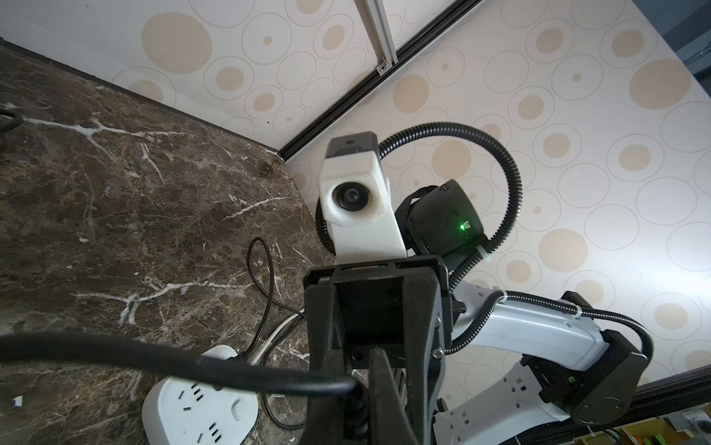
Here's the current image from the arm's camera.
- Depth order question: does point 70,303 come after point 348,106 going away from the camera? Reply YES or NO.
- NO
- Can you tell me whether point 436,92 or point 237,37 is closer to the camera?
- The nearer one is point 237,37.
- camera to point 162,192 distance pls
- Somewhere near 0.37 meters.
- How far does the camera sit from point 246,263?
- Somewhere near 0.44 meters.
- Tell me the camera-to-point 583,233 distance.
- Point 583,233 sits about 0.62 meters away.
